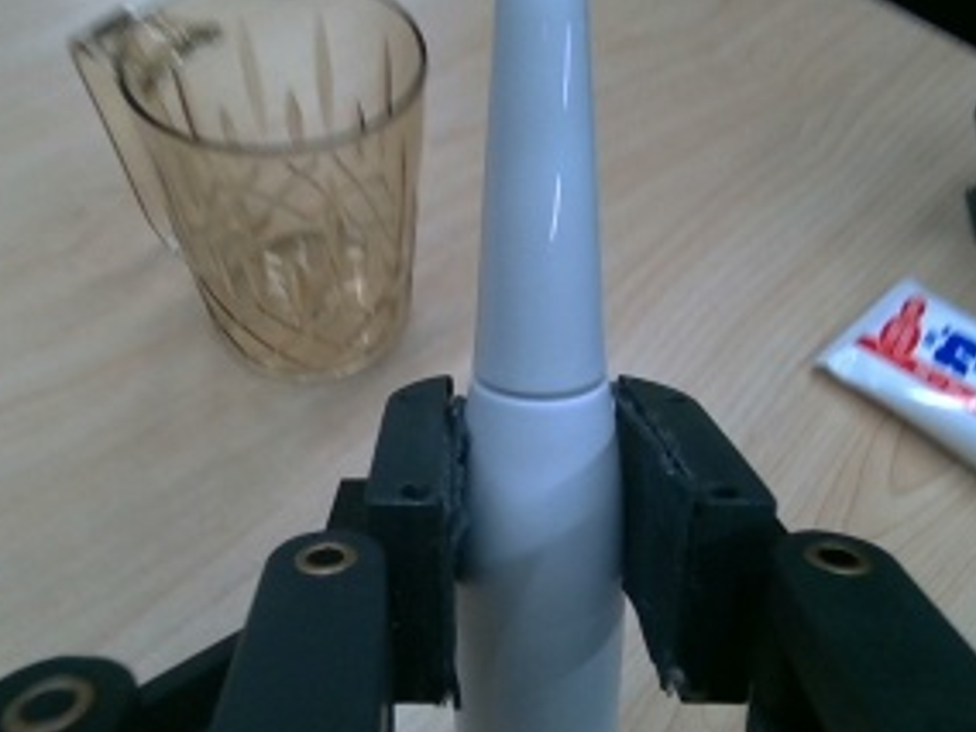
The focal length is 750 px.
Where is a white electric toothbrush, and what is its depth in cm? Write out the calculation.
Pixel: (541, 599)
Edge pixels: (469, 398), (610, 398)
Apparent span = 610 - 469 = 141 px
Real span ≈ 1.7 cm
Distance = focal length · real span / apparent span = 750 · 1.7 / 141 = 9.0 cm
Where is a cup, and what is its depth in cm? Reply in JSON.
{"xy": [252, 80], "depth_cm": 23.1}
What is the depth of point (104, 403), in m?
0.25
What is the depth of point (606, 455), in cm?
9.2
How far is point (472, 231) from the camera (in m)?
0.30
